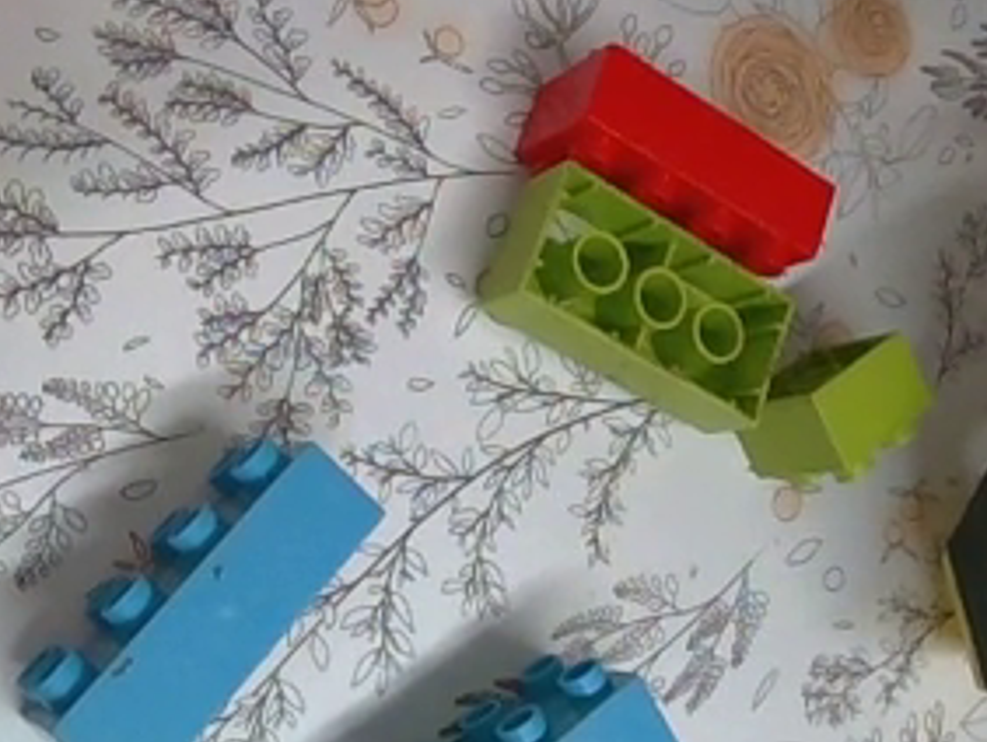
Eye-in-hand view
If the green brick seen at (596, 278) tows the blue lego seen at (246, 565) behind it, which way is the pair heading in the image, right or left?

right

Which way would a fan aimed from the green brick seen at (596, 278) at the blue lego seen at (246, 565) push the air, left or right as seen by the camera?

left

